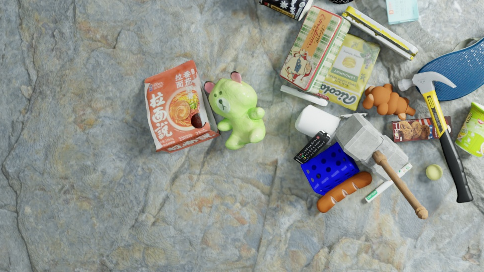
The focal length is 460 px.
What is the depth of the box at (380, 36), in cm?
113.6
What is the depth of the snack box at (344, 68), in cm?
116.2
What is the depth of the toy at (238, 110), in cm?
119.4
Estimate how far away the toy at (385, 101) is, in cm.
114.3
